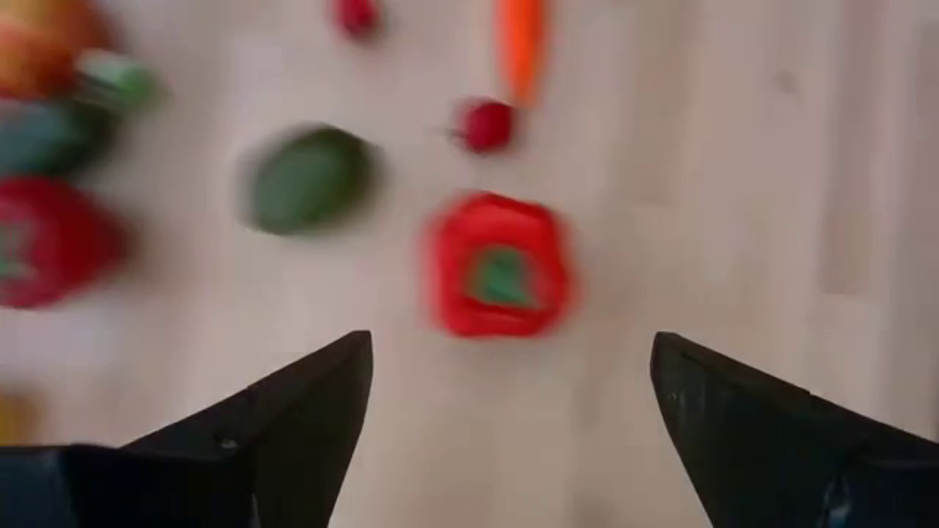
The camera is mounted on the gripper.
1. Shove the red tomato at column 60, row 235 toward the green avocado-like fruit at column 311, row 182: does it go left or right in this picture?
right
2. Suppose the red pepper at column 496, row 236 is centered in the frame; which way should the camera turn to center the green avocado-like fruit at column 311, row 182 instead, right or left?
left
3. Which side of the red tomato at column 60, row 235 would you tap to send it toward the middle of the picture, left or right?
left
